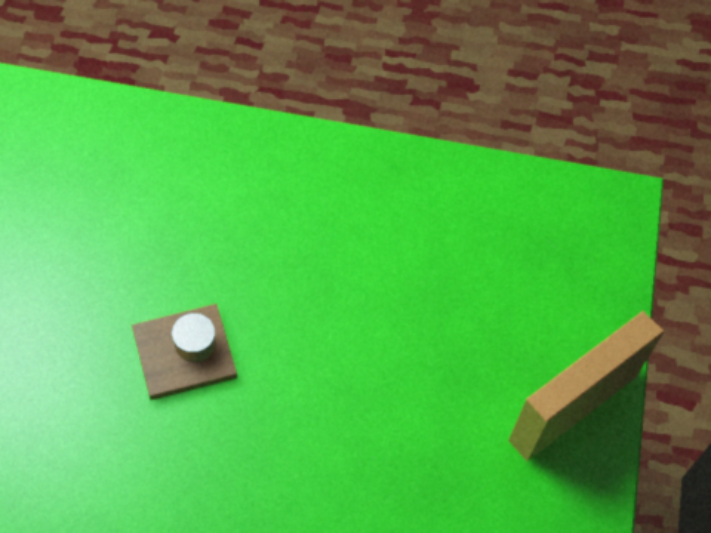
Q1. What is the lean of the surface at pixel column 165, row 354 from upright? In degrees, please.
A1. 90

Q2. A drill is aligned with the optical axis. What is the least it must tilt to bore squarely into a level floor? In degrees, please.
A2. 29

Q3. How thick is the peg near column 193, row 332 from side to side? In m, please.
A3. 0.029

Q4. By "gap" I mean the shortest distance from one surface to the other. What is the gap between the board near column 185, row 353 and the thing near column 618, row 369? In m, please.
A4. 0.195

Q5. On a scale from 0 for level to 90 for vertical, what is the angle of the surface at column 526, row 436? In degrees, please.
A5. 90

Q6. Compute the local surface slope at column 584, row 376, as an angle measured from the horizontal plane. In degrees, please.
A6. 0

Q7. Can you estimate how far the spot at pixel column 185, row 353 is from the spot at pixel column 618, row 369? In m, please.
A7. 0.295

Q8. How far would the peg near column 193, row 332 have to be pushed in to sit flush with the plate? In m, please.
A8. 0.019

